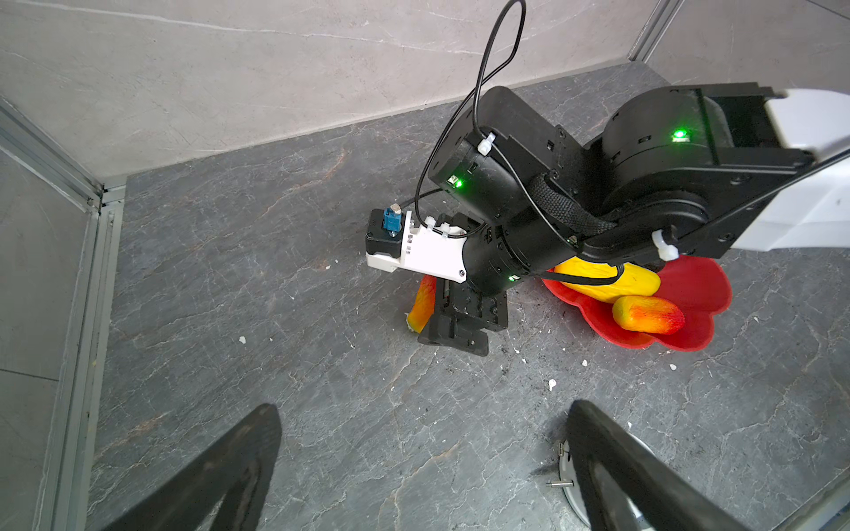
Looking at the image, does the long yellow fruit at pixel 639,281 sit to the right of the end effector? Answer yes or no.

yes

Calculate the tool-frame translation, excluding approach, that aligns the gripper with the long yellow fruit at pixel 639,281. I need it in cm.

right 27.7, then down 11.0

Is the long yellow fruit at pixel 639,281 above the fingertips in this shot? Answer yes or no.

yes

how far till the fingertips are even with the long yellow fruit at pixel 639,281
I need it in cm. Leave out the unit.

25.9

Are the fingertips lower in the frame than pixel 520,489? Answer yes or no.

no

